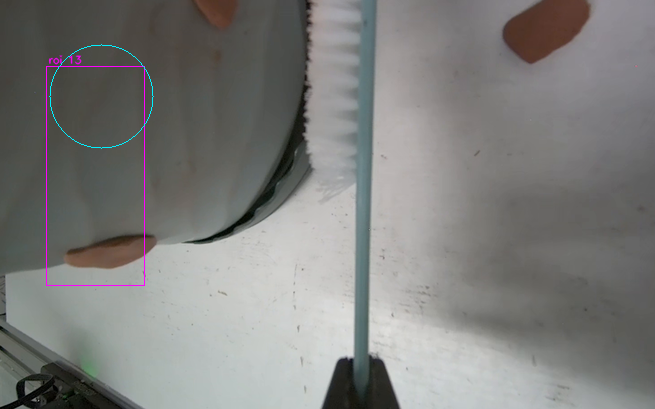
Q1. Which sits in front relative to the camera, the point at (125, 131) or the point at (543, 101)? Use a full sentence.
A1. Looking at the point at (125, 131) and the point at (543, 101), the camera sits closer to the point at (125, 131).

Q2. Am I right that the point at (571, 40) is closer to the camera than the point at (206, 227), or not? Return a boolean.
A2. True

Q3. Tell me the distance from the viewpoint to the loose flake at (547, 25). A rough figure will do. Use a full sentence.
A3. The picture puts the loose flake at (547, 25) at a depth of 11 centimetres.

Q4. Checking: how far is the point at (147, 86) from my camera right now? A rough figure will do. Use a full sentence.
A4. The point at (147, 86) has a depth from the camera of 9 centimetres.

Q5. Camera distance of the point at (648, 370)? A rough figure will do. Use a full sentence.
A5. The point at (648, 370) appears at a camera distance of 10 centimetres.

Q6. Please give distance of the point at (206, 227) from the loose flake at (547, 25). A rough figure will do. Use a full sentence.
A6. The point at (206, 227) and the loose flake at (547, 25) are 16 centimetres apart.

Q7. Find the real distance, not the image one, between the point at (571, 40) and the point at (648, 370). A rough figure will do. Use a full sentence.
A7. The distance of the point at (571, 40) from the point at (648, 370) is about 12 centimetres.

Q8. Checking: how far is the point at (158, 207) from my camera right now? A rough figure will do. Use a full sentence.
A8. The camera sees the point at (158, 207) at a depth of 11 centimetres.

